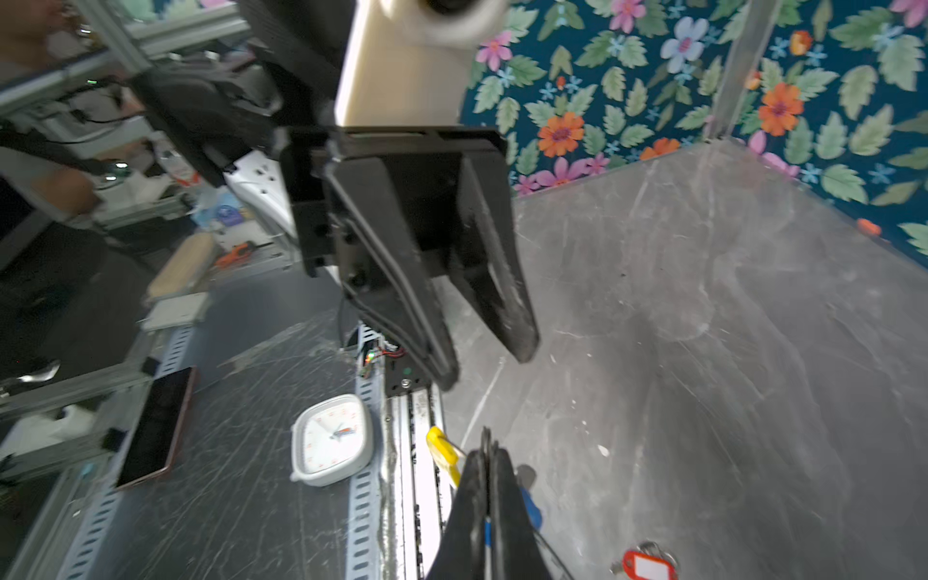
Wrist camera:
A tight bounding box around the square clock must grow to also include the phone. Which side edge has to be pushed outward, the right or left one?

Left.

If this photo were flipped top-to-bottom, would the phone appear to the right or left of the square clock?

Left.

